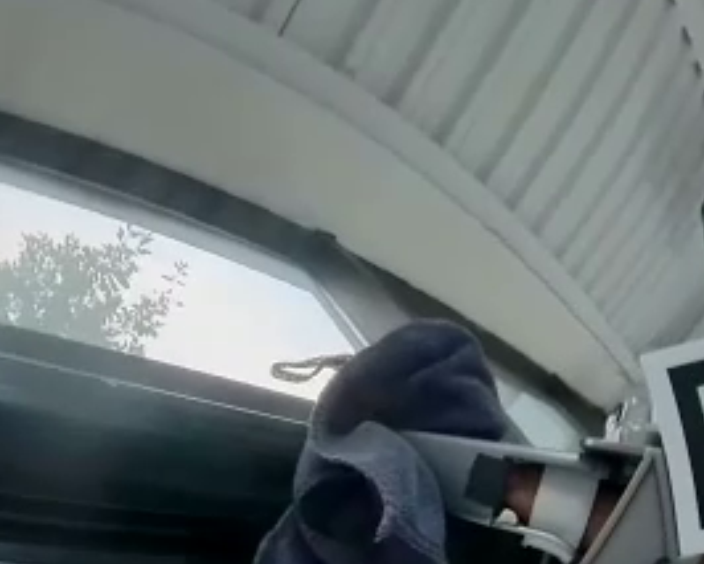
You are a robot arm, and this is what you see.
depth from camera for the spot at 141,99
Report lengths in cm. Around 80.5 cm.
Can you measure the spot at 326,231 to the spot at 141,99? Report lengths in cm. 57.3 cm or so.
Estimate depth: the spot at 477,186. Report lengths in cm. That's 139.8 cm.
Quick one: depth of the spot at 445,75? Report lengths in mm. Roughly 1416 mm.
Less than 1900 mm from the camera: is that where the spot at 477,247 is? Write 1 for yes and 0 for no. 1
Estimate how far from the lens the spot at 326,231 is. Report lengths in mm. Roughly 1147 mm.
